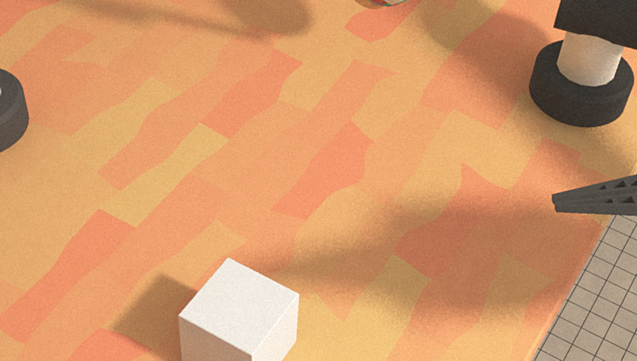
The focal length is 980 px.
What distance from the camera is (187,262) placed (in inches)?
28.54

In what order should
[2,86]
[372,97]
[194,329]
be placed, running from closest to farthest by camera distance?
1. [194,329]
2. [2,86]
3. [372,97]

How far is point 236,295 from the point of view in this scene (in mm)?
639

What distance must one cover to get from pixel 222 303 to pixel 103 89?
293 millimetres

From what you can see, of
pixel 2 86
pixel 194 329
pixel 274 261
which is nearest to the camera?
pixel 194 329

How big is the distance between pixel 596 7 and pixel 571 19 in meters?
0.022

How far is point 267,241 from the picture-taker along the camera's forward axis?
743 millimetres

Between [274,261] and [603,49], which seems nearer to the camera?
[274,261]

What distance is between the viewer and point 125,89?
2.788 ft

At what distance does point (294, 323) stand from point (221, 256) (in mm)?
98

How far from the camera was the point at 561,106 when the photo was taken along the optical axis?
2.739ft

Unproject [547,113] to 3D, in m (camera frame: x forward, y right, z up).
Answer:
(0.850, 0.198, 0.058)

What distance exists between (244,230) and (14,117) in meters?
0.206

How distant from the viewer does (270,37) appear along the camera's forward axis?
908 mm

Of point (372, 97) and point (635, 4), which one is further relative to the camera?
point (372, 97)

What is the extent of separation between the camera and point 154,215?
754 millimetres

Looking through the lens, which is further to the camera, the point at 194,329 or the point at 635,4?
the point at 635,4

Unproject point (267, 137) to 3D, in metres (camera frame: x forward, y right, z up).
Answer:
(0.819, -0.042, 0.036)

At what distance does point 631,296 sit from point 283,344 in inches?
45.75

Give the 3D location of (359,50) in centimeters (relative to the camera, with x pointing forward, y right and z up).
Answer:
(90.3, 3.8, 12.0)

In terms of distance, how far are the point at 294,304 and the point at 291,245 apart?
0.104 meters

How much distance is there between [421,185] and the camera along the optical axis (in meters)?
0.791

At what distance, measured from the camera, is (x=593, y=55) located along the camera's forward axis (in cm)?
80.9
